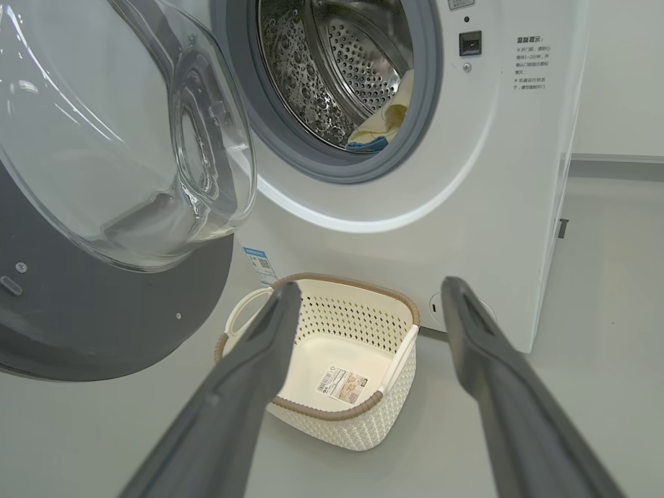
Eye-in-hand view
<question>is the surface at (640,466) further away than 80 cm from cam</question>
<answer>no</answer>
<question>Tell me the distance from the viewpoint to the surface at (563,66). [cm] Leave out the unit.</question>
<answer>28.4</answer>
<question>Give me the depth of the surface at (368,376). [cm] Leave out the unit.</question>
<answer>59.8</answer>
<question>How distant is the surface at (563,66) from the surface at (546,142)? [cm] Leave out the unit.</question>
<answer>7.0</answer>
